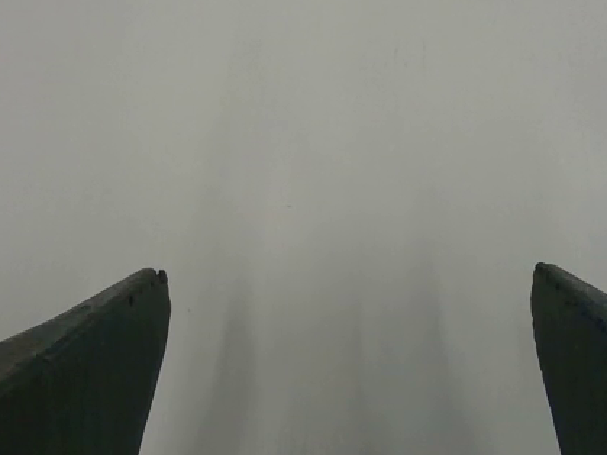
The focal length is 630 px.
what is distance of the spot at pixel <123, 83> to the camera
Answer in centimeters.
I'd say 25 cm.

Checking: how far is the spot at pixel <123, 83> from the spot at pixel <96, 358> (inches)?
Close to 6 in.

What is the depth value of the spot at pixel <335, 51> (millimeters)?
I'd say 250 mm.

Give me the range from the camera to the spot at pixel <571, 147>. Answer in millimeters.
Its depth is about 223 mm.

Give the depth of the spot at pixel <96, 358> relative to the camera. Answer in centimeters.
It's 11 cm away.

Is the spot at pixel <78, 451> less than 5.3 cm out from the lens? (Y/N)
N

